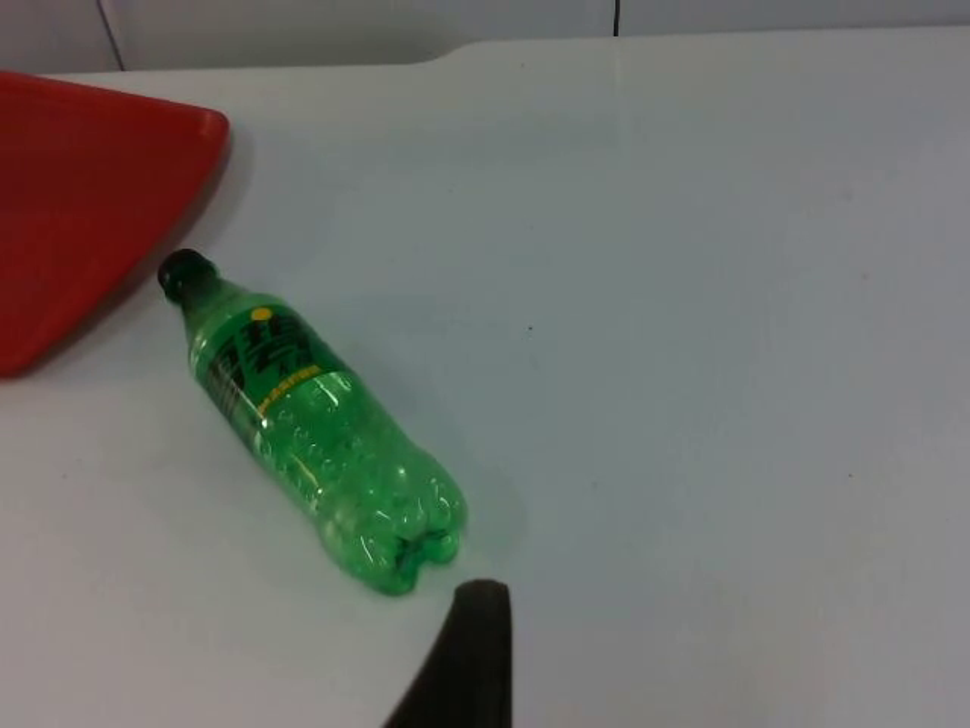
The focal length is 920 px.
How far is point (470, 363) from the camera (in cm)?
51.6
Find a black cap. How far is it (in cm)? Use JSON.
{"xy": [187, 266], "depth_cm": 52.0}
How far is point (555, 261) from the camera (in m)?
0.566
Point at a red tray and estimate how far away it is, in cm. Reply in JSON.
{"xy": [102, 167], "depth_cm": 63.4}
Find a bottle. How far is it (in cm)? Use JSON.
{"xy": [385, 507], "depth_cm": 40.8}
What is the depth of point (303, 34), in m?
0.732
